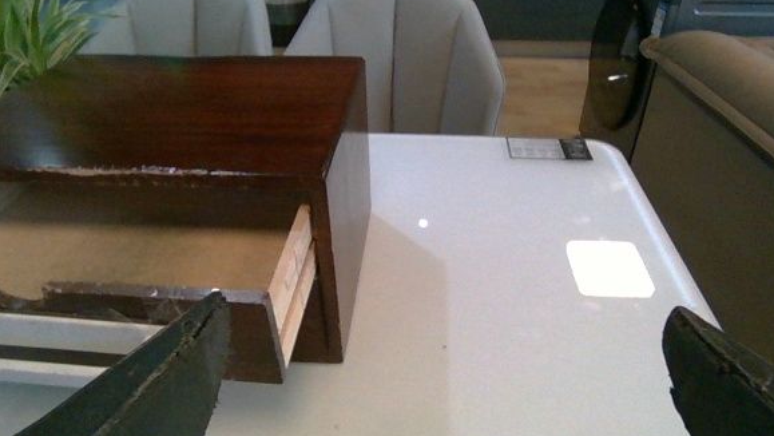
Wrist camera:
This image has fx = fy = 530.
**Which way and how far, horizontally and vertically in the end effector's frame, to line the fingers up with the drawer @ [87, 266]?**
263 mm left and 190 mm down

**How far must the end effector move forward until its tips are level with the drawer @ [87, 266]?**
About 263 mm

